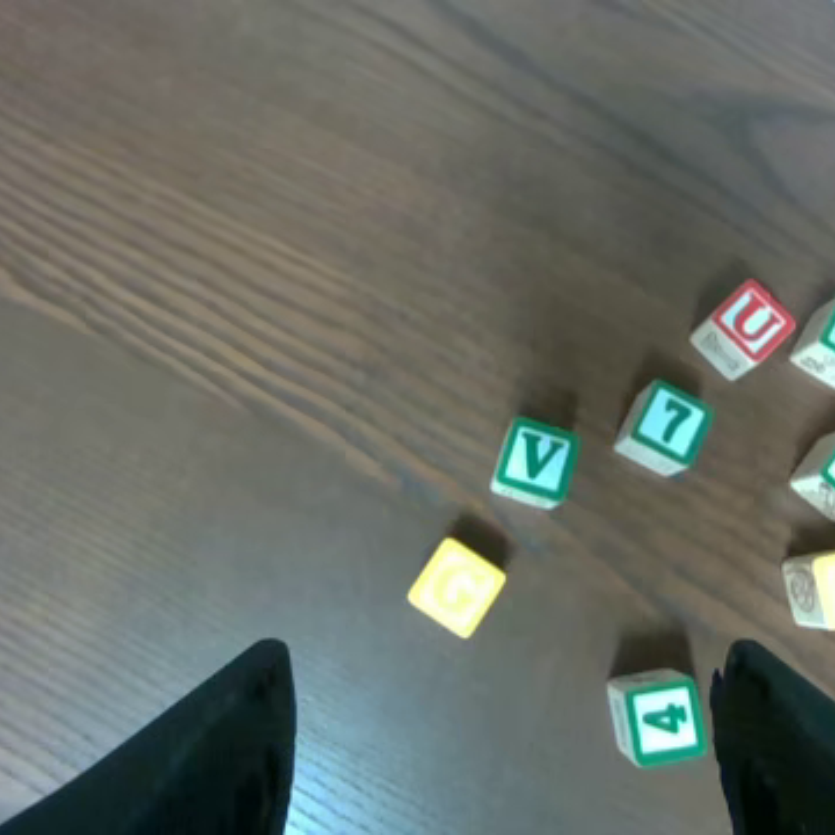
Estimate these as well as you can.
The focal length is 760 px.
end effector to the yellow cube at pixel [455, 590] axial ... 172 mm.
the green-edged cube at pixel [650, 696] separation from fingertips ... 230 mm.
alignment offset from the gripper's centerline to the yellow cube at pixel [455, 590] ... Left by 17 mm, down by 124 mm.
